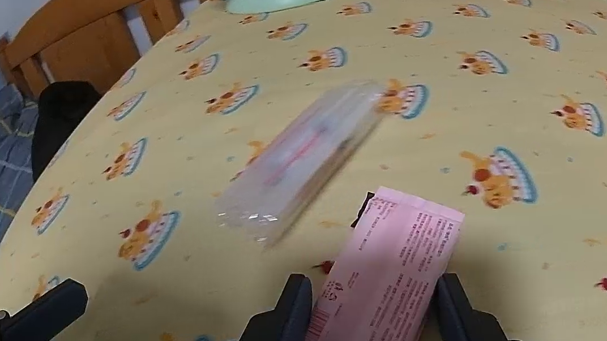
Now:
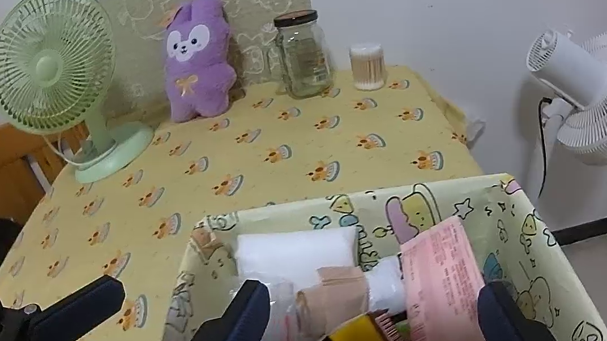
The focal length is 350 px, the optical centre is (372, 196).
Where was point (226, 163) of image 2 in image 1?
[514, 17]
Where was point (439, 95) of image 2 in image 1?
out of view
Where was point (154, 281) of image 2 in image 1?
[511, 131]
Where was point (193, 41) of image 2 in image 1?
out of view
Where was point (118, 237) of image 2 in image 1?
[378, 64]
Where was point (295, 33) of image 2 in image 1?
out of view
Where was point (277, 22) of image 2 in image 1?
out of view
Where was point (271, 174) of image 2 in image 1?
[589, 44]
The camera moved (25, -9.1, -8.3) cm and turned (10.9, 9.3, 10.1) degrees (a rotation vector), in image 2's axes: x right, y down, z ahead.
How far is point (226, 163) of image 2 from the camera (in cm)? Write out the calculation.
Match in image 1: (514, 17)
Lens distortion: too large to triangulate
Estimated depth: about 42.1 cm
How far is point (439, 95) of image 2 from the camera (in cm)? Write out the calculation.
Match in image 1: out of view, so can't triangulate
Estimated depth: about 69.1 cm
